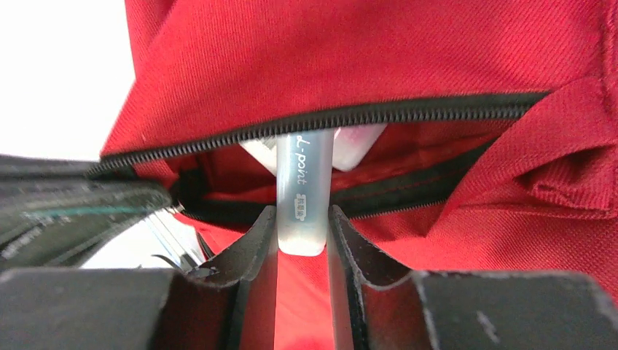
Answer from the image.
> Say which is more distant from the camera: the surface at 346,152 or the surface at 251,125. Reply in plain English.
The surface at 346,152 is the farther one.
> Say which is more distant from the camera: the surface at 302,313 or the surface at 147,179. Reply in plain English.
The surface at 302,313 is the farther one.
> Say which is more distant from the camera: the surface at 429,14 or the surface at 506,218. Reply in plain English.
The surface at 506,218 is the farther one.
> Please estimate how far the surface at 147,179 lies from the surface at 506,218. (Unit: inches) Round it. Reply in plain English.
6 inches or so.
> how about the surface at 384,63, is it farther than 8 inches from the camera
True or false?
False.
